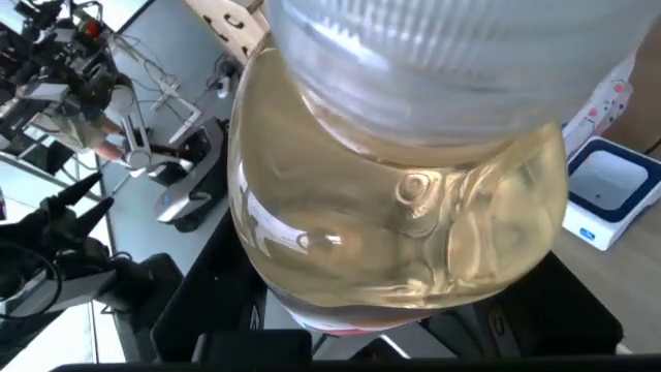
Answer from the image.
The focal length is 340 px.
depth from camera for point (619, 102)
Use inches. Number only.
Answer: 19.4
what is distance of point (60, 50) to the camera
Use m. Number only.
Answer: 1.180
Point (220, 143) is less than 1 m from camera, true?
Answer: No.
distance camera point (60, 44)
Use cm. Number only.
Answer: 118.8
